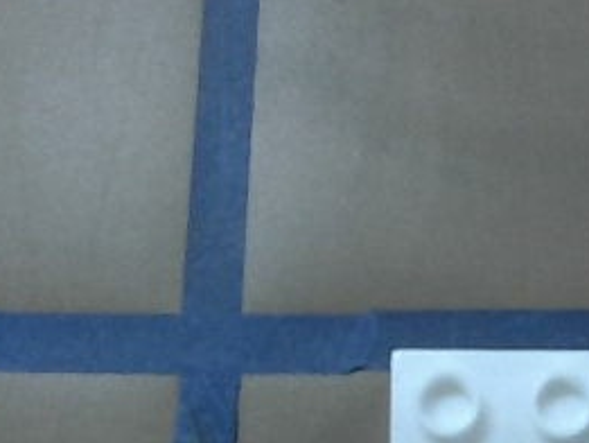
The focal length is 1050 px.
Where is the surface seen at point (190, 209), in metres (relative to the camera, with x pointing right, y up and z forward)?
(-0.017, 0.002, 0.181)

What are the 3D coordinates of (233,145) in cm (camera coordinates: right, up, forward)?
(-1.0, 1.3, 18.3)

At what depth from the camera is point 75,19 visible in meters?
0.20

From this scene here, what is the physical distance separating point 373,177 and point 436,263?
0.73 inches

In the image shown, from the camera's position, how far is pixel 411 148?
17.9 centimetres

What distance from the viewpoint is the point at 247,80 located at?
0.613 ft

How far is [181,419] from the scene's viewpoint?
170 mm

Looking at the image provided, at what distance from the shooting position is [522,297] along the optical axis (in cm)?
16.8

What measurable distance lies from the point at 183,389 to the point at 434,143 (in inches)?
2.30

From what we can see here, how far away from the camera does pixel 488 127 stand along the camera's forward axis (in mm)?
178

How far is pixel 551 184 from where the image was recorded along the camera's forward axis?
0.569 ft

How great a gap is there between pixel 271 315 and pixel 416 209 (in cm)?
3.0

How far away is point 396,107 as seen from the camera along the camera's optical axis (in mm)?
182

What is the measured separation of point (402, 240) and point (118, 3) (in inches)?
2.68

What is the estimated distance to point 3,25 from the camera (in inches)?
7.73

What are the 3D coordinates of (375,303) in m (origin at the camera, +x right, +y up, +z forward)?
(0.013, -0.013, 0.171)

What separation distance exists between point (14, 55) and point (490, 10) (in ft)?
0.28

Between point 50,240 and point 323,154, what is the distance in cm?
4.8
